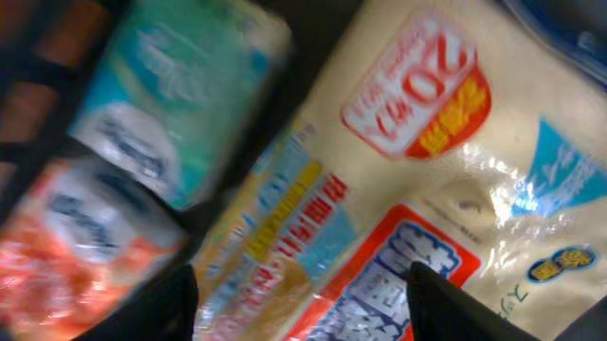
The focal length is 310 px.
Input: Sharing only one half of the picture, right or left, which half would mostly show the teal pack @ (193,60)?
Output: left
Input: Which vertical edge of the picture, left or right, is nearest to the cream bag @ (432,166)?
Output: right
